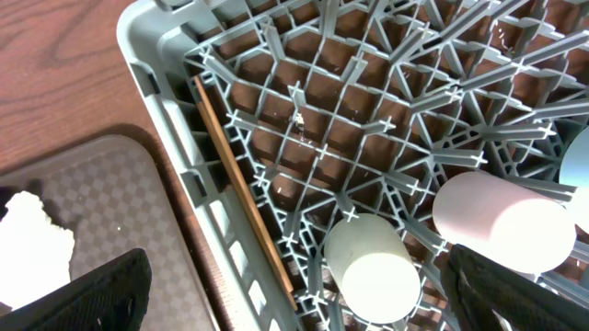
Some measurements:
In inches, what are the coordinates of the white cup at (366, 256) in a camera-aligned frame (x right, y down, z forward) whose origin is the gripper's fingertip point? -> 2.2, 1.3, 5.0
